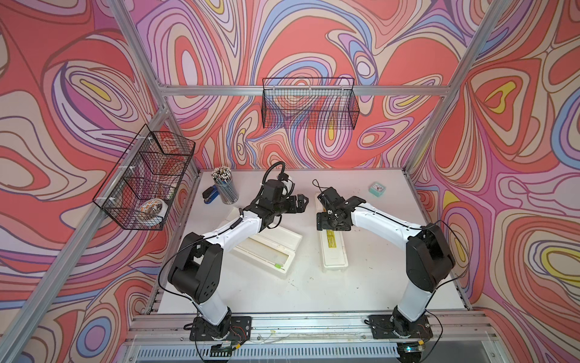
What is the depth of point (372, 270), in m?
0.878
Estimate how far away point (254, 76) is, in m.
0.893
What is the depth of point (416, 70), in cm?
86.6
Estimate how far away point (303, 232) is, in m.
1.004
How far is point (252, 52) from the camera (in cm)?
82.8
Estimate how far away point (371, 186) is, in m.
1.124
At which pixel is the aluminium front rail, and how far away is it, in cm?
(313, 339), 73.6 cm
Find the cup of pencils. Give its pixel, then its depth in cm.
(222, 175), 95.3 cm
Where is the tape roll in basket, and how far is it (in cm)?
(153, 207), 74.3 cm
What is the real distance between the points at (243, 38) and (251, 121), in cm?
33.3
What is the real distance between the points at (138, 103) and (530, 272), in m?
1.362
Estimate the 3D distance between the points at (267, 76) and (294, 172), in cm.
52.1
